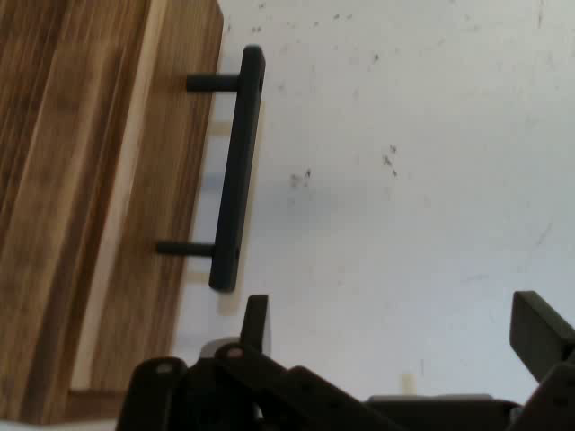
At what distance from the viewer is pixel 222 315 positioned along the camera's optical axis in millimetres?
422

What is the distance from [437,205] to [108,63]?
0.828 feet

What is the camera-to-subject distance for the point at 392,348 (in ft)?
1.281

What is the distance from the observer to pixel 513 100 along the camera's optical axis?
427 millimetres

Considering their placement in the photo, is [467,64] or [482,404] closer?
[482,404]

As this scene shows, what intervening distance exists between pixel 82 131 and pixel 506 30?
13.31 inches

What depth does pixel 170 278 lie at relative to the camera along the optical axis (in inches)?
16.04

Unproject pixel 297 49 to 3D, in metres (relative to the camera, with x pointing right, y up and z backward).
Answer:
(0.009, 0.146, -0.480)

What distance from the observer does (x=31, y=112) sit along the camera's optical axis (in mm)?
333

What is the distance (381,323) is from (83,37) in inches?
10.97

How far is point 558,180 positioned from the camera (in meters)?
0.402

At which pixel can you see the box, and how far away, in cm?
[81,197], 31.5 cm

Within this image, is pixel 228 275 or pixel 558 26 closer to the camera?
pixel 228 275

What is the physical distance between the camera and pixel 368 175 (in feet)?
1.416

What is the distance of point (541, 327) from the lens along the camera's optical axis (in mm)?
149

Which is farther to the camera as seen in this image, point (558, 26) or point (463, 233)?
point (558, 26)

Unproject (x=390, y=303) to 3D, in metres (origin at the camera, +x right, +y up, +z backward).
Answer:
(0.075, -0.065, -0.400)

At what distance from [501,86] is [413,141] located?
0.265 ft
